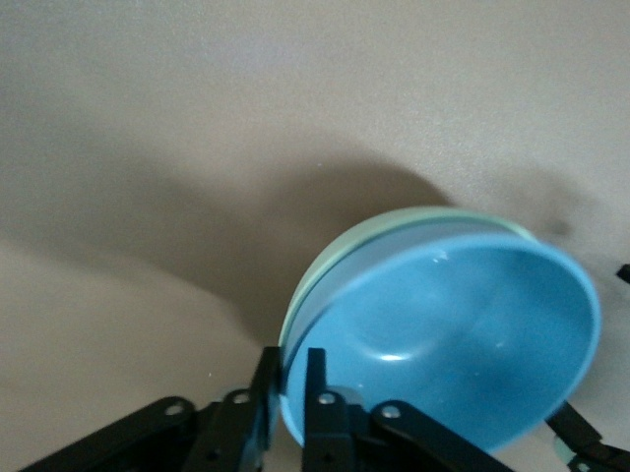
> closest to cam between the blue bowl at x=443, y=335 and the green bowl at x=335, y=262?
The green bowl, I think.
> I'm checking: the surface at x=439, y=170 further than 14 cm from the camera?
yes
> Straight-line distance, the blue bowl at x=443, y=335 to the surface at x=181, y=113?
Roughly 16.8 cm.
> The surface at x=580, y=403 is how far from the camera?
Maybe 27.2 cm.
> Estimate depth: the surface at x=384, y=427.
The depth is 10.4 cm.
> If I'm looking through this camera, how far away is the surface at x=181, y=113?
Estimated at 17.8 cm.
